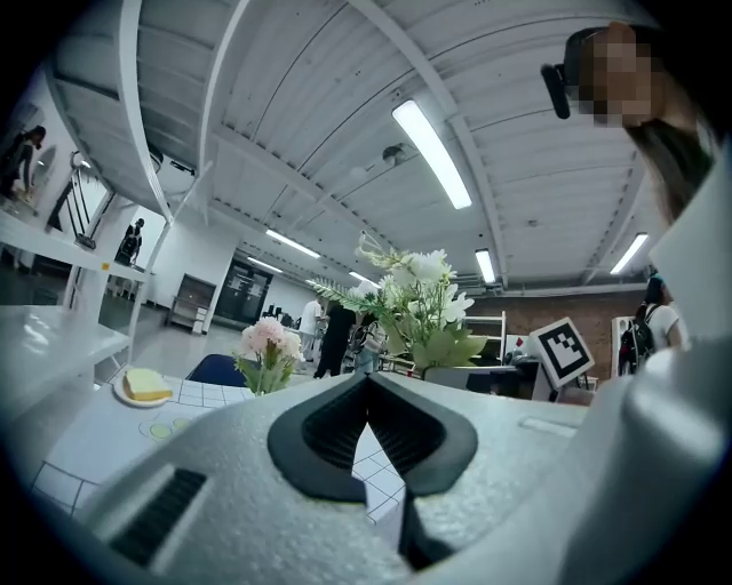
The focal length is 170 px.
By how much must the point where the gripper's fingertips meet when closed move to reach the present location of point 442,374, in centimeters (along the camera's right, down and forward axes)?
(8.1, 5.0, 7.2)

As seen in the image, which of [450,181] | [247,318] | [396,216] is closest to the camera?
[450,181]

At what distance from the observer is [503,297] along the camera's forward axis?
366.2 centimetres

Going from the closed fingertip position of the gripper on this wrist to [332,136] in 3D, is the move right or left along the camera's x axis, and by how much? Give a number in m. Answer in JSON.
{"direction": "left", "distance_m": 0.379}

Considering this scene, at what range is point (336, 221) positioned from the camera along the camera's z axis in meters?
3.014

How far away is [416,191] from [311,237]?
2.540m

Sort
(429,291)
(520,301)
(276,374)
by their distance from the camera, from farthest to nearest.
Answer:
(520,301)
(276,374)
(429,291)

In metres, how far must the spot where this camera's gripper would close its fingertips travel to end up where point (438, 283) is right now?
0.188

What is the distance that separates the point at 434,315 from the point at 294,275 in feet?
17.575

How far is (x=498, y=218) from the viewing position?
1.872 m

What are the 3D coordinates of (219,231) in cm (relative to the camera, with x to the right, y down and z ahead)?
(-382.7, -146.3, 356.5)

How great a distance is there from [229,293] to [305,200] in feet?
11.758

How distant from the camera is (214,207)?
2.763 meters

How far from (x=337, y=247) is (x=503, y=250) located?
336.6cm

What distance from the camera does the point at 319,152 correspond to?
5.649ft

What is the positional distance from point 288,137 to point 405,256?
7.725 feet

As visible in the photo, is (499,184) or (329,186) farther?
(329,186)

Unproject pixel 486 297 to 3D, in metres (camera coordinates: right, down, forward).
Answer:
(3.125, 0.264, 3.965)

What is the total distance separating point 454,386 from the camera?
0.166 m

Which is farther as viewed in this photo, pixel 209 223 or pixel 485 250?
pixel 209 223

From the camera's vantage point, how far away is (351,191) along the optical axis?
2.274 m

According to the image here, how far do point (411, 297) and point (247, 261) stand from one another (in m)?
5.574

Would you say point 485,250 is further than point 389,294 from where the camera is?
Yes

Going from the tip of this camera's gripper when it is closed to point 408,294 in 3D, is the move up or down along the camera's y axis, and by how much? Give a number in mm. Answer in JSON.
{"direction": "up", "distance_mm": 43}

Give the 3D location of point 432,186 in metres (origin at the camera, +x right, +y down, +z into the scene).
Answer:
(0.834, -1.270, 1.913)

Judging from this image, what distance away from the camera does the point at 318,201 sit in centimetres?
227.0

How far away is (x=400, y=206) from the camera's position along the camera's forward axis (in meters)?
2.372
